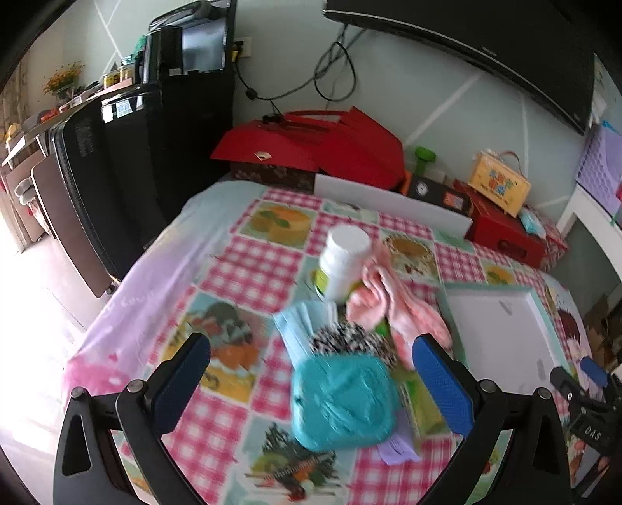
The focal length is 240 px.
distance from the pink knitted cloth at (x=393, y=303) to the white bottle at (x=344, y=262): 7 cm
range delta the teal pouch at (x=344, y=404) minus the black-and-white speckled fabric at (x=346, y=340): -9 cm
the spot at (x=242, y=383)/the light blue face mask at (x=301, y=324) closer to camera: the spot at (x=242, y=383)
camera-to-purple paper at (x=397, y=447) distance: 16 cm
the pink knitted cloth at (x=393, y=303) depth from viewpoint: 26 cm
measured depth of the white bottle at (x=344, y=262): 27 cm
